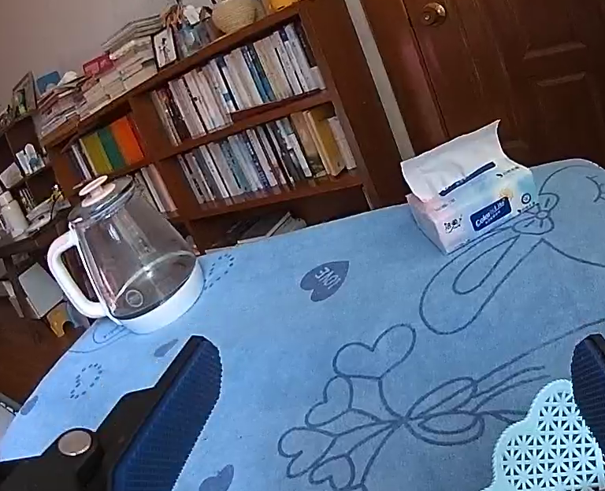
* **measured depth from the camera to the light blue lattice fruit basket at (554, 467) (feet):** 0.7
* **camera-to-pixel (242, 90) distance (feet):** 4.9
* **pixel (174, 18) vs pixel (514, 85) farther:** pixel (174, 18)
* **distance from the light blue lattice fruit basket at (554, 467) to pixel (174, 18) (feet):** 5.3
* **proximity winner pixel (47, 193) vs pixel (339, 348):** pixel (339, 348)
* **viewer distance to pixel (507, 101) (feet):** 4.1
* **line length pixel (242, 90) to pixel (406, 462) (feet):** 4.5
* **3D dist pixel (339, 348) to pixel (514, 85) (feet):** 3.7
